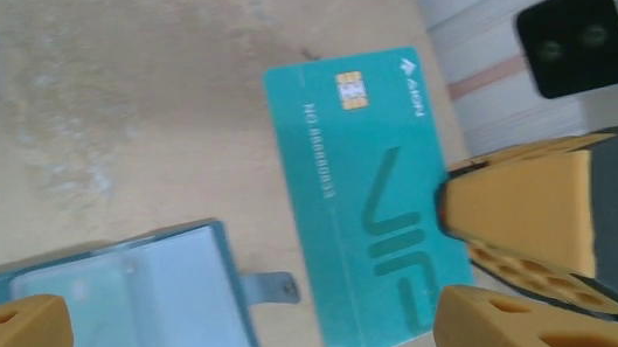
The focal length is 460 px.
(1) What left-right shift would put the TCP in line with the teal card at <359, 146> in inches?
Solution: Right: 1.3 inches
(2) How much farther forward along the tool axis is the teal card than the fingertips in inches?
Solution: About 2.1 inches
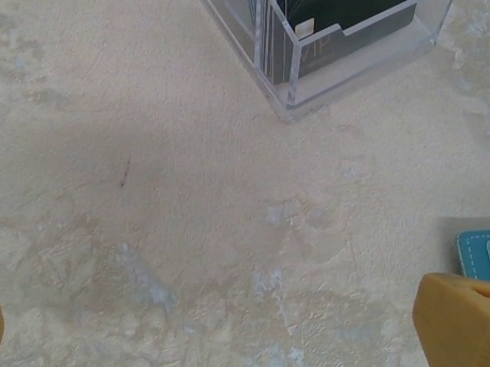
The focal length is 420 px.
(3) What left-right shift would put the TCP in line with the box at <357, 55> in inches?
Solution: Right: 3.2 inches
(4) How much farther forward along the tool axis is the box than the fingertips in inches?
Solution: About 5.9 inches
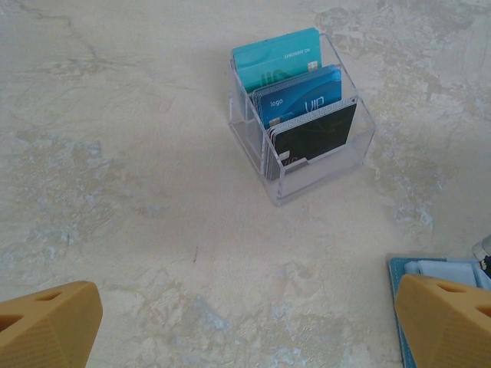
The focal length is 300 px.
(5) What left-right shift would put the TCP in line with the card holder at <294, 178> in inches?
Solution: Right: 1.8 inches
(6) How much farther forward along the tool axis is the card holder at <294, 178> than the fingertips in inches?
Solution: About 7.3 inches
